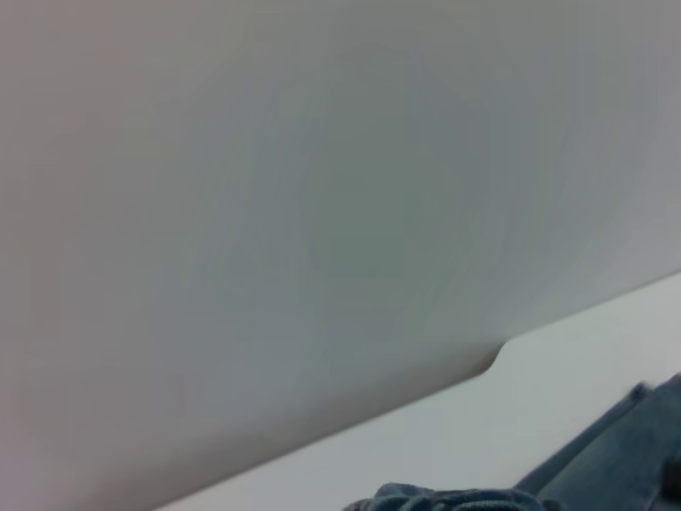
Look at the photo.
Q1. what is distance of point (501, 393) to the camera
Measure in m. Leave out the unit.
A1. 0.54

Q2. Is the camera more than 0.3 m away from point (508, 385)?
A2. Yes.

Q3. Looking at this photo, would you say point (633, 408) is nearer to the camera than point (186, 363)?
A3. No.

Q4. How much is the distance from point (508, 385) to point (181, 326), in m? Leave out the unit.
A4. 0.26

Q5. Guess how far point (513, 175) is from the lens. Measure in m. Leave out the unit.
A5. 0.50

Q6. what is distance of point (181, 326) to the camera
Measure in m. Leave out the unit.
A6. 0.42

